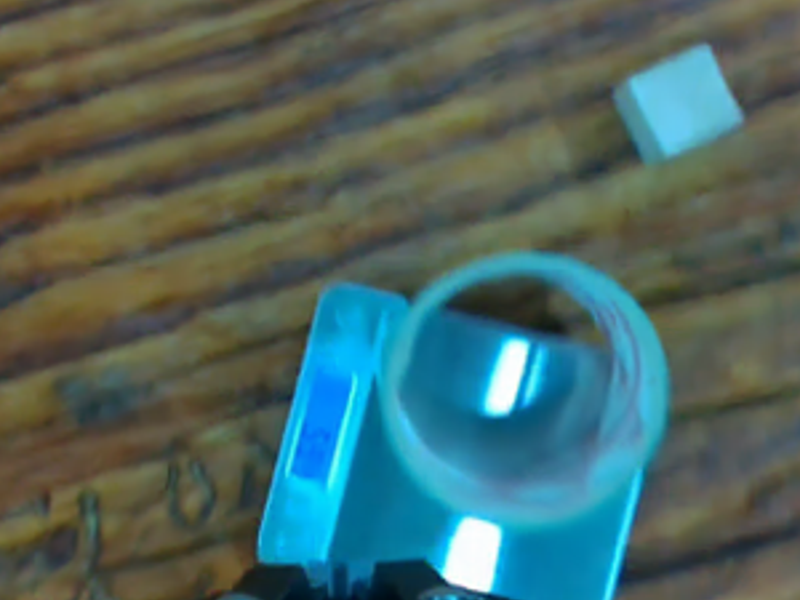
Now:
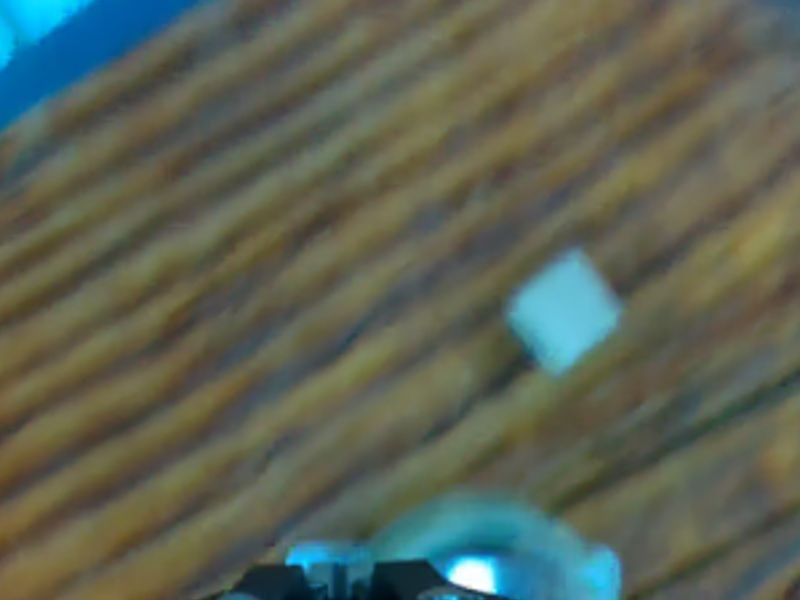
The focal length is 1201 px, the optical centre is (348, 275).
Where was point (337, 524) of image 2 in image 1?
[389, 273]
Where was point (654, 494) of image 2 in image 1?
[726, 323]
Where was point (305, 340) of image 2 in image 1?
[402, 77]
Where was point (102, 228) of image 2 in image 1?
out of view
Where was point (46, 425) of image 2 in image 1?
[121, 101]
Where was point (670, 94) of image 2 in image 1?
out of view
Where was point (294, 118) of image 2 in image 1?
out of view
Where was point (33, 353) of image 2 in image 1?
[124, 25]
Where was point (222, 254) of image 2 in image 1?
out of view
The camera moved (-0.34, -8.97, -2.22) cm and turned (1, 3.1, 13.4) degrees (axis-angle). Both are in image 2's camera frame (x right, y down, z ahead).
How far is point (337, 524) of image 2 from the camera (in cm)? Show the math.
In image 1: (389, 273)
Lens distortion: small
Without the rotation = (389, 273) rotated by (-1, -3.1, -13.4) degrees = (325, 292)
Disparity in y = 292 - 524 = -232 px
Pixels from centre = 292 - 275 = 17 px
Depth = (focal length * move down - pixels from centre * move ahead) / disparity = (1201 * (-8.97) - 17 * (-2.22)) / (-232) = (-10772.97 - (-37.74)) / (-232) = -10735.23 / (-232) = 46.3 cm
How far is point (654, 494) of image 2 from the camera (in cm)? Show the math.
In image 1: (726, 323)
Lens distortion: small
Without the rotation = (726, 323) rotated by (-1, -3.1, -13.4) degrees = (660, 263)
Disparity in y = 263 - 494 = -231 px
Pixels from centre = 263 - 275 = -12 px
Depth = (focal length * move down - pixels from centre * move ahead) / disparity = (1201 * (-8.97) - (-12) * (-2.22)) / (-231) = (-10772.97 - 26.64) / (-231) = -10799.61 / (-231) = 46.8 cm
